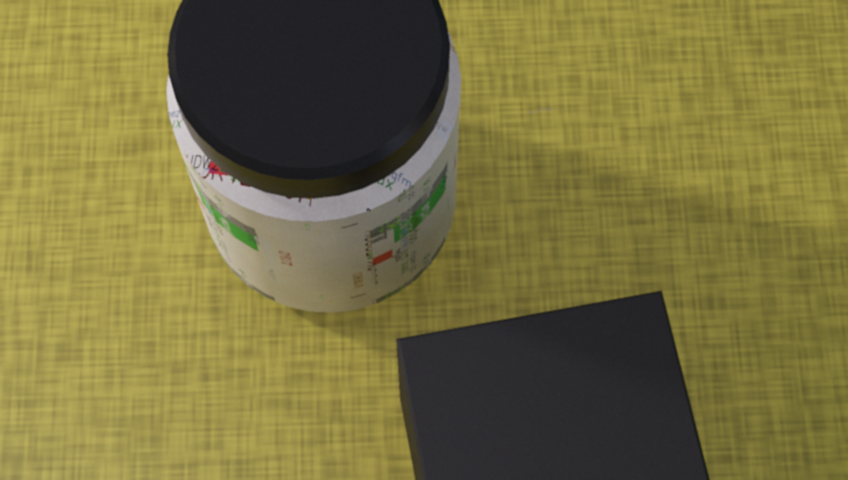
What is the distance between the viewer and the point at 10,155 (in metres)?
0.455

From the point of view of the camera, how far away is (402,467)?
424 millimetres

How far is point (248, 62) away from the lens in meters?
0.360

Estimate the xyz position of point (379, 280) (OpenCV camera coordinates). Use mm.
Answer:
(-12, 10, 417)

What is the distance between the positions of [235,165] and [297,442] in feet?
0.327

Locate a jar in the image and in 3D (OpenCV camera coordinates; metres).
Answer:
[319,141], at (-0.023, -0.022, 0.354)

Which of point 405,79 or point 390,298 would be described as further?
point 390,298

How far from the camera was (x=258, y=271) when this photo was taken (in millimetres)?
414

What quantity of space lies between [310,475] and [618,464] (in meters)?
0.094

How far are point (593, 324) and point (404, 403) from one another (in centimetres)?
5.3

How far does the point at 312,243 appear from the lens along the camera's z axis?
0.383 metres

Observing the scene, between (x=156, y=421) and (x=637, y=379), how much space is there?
0.437ft

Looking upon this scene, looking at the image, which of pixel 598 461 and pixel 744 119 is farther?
pixel 744 119

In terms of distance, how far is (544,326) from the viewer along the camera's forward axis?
1.240ft

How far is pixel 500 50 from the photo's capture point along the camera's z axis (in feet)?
1.530

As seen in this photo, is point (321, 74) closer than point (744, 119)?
Yes

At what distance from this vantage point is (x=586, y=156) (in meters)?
0.455

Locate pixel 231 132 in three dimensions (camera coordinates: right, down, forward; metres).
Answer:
(-0.042, -0.024, 0.355)
